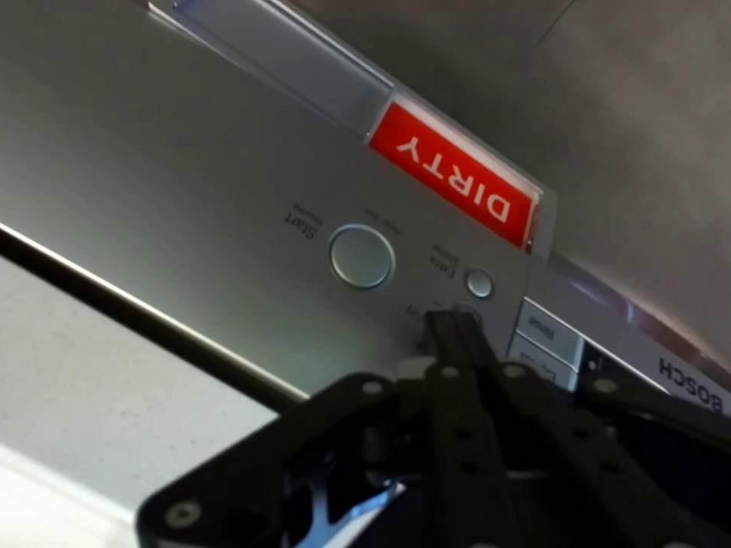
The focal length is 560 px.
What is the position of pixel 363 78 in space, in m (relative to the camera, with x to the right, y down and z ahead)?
(-0.001, -0.080, 0.228)

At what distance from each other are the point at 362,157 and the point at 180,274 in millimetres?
78

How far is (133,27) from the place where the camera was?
183 mm

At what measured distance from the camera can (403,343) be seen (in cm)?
17.4

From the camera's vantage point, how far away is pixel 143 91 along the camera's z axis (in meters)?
0.174

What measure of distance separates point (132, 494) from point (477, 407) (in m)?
0.082

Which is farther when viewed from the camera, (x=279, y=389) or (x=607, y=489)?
(x=279, y=389)

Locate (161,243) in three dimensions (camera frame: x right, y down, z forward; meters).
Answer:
(-0.058, -0.009, 0.157)

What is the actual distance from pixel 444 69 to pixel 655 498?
2.773ft

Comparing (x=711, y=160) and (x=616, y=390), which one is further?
(x=711, y=160)

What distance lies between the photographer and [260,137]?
7.23 inches

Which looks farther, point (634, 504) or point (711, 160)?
point (711, 160)

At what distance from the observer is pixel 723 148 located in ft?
2.769

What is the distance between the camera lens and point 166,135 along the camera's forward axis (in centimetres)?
17.1

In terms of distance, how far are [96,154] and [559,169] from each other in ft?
2.819

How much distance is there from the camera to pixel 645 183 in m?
0.898

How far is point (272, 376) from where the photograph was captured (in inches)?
6.14

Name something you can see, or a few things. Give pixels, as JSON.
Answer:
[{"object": "clear plastic sleeve", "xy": [298, 62]}]
